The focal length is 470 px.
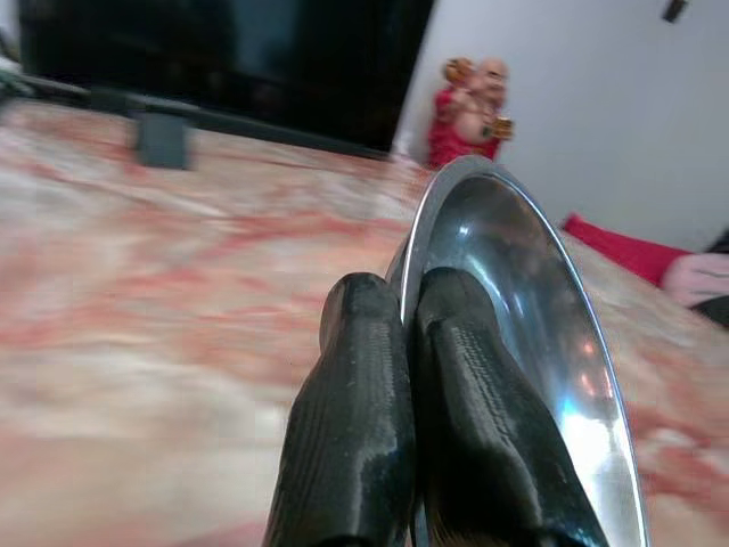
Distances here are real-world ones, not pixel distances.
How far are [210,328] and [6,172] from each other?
0.32m

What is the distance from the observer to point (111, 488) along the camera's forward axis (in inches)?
7.91

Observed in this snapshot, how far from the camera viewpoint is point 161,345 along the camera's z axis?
0.29 meters

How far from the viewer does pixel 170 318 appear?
0.32m

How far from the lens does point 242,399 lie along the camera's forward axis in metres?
0.27

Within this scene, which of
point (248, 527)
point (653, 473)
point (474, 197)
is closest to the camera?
point (474, 197)

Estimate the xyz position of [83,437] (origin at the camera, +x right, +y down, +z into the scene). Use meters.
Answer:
(-0.137, 0.078, 0.219)

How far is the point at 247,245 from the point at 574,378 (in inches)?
12.84

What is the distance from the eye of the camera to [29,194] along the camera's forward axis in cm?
43.0

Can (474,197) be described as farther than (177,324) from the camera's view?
No

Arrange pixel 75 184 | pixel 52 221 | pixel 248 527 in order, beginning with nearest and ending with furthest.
pixel 248 527 → pixel 52 221 → pixel 75 184

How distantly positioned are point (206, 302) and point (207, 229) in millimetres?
133

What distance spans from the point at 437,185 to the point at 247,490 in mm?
177

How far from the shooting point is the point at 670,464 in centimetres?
32.2

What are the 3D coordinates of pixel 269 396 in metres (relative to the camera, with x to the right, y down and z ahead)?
(-0.060, 0.073, 0.275)

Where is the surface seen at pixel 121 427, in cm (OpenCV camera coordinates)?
(-12.4, 7.7, 22.9)

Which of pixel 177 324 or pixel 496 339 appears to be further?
pixel 177 324

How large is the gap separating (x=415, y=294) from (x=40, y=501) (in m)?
0.19

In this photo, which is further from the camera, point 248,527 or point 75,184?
point 75,184

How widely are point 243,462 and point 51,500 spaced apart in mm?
79

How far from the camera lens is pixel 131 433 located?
8.96 inches

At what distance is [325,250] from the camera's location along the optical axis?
0.48m

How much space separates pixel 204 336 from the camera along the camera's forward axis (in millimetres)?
308
